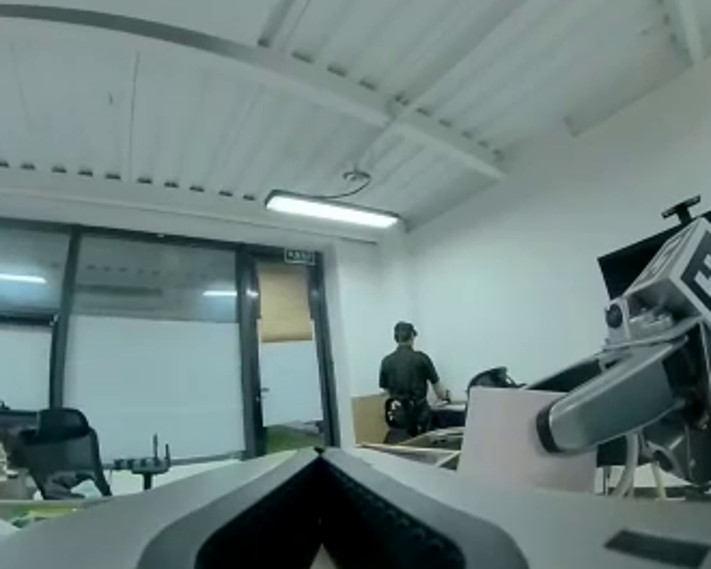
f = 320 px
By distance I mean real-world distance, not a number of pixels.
Euclidean distance pixel column 574, row 218 to pixel column 87, row 352 ... 4.19 metres
farther from camera (pixel column 298, row 186 vs pixel column 158, row 440) ... pixel column 298, row 186
pixel column 298, row 186 distance from pixel column 313, row 335 ... 1.59 metres
3D distance between pixel column 410, row 98 and pixel column 572, row 126 ... 1.51 metres
depth order pixel column 410, row 98 vs pixel column 574, row 218 - farther ... pixel column 574, row 218
nearer to lens (pixel column 572, row 126 / pixel column 313, row 335) ... pixel column 572, row 126
pixel column 87, row 352 distance to camera ... 2.17 metres
